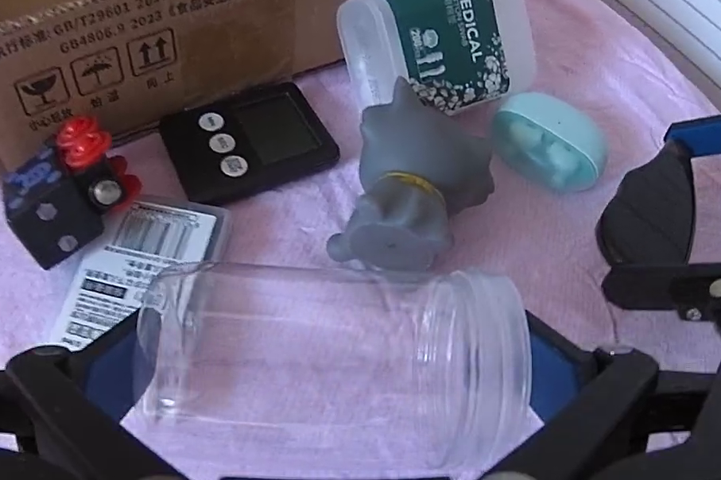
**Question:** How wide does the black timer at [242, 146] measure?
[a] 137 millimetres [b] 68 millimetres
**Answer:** [b]

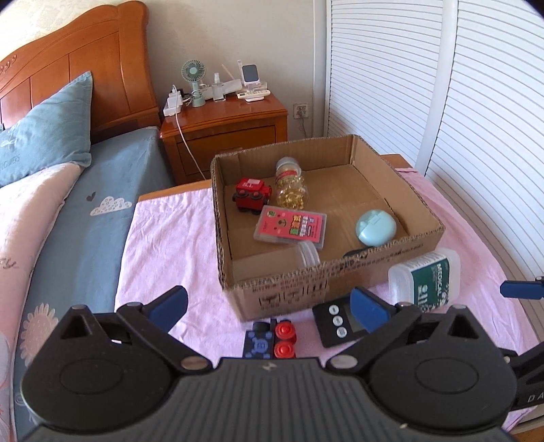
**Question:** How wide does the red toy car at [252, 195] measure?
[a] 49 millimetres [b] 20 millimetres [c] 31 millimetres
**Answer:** [a]

